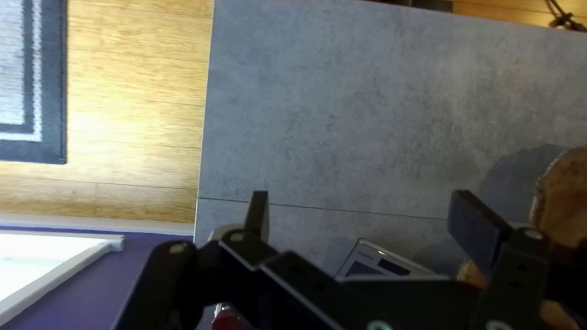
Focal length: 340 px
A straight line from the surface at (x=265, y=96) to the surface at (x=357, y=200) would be 6 inches long.
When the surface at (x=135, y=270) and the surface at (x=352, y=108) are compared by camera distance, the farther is the surface at (x=135, y=270).
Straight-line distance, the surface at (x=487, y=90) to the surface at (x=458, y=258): 7 inches.
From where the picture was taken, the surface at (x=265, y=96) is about 14 inches away.
